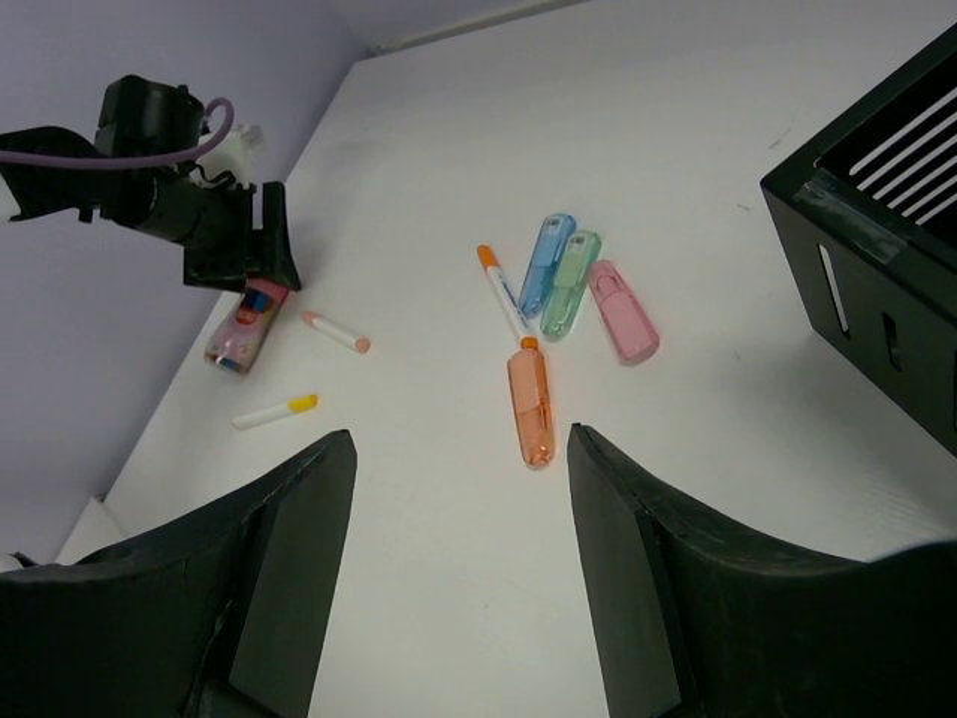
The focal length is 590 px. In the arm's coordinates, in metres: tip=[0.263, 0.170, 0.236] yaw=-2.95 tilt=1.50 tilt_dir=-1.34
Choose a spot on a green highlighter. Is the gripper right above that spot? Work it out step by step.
Green highlighter: pixel (583, 247)
Going straight down, the gripper lands at: (711, 601)
Error right in the image ≈ -0.028 m
Error up in the image ≈ 0.243 m
Image right, in the arm's axes = (cos(yaw), sin(yaw)) = (cos(-2.95), sin(-2.95)) = (-0.982, -0.190)
Image up, in the arm's axes = (-sin(yaw), cos(yaw)) = (0.190, -0.982)
Move = error right * image right + error up * image up = -0.028 * (-0.982, -0.190) + 0.243 * (0.190, -0.982) = (0.074, -0.233) m
Goal = tip + move = (0.263, 0.170) + (0.074, -0.233) = (0.337, -0.063) m
Length of the move = sqrt(0.074^2 + (-0.233)^2) = 0.244 m
Lined up (within 0.02 m)? 0.244 >= 0.02, so no
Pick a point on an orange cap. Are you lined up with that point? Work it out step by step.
Orange cap: pixel (486, 255)
Going straight down, the gripper lands at: (711, 601)
Error right in the image ≈ -0.113 m
Error up in the image ≈ 0.287 m
Image right, in the arm's axes = (cos(yaw), sin(yaw)) = (cos(-2.95), sin(-2.95)) = (-0.982, -0.190)
Image up, in the arm's axes = (-sin(yaw), cos(yaw)) = (0.190, -0.982)
Move = error right * image right + error up * image up = -0.113 * (-0.982, -0.190) + 0.287 * (0.190, -0.982) = (0.165, -0.260) m
Goal = tip + move = (0.263, 0.170) + (0.165, -0.260) = (0.428, -0.090) m
Length of the move = sqrt(0.165^2 + (-0.260)^2) = 0.308 m
Lined up (within 0.02 m)? 0.308 >= 0.02, so no
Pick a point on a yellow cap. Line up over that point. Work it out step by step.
Yellow cap: pixel (301, 404)
Going straight down, the gripper lands at: (711, 601)
Error right in the image ≈ -0.330 m
Error up in the image ≈ 0.221 m
Image right, in the arm's axes = (cos(yaw), sin(yaw)) = (cos(-2.95), sin(-2.95)) = (-0.982, -0.190)
Image up, in the arm's axes = (-sin(yaw), cos(yaw)) = (0.190, -0.982)
Move = error right * image right + error up * image up = -0.330 * (-0.982, -0.190) + 0.221 * (0.190, -0.982) = (0.366, -0.154) m
Goal = tip + move = (0.263, 0.170) + (0.366, -0.154) = (0.629, 0.016) m
Length of the move = sqrt(0.366^2 + (-0.154)^2) = 0.397 m
Lined up before the move (within 0.02 m)? 0.397 >= 0.02, so no
